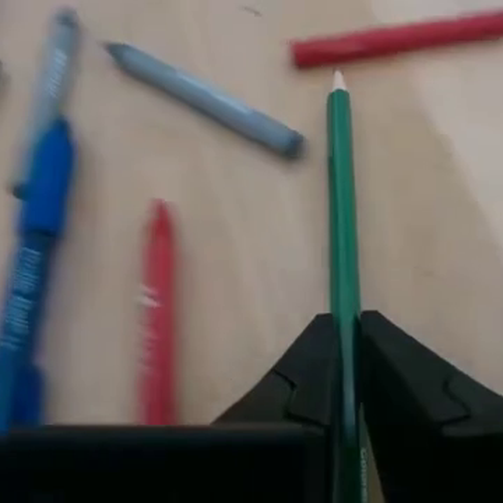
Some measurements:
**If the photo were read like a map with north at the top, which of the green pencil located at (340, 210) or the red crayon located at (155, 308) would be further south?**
The red crayon.

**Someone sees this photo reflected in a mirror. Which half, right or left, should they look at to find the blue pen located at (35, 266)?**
Right.

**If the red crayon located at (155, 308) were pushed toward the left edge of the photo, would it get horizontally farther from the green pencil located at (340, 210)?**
Yes.

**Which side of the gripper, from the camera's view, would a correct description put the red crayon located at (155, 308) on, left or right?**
Left.

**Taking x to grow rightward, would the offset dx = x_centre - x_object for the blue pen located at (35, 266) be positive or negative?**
Positive.

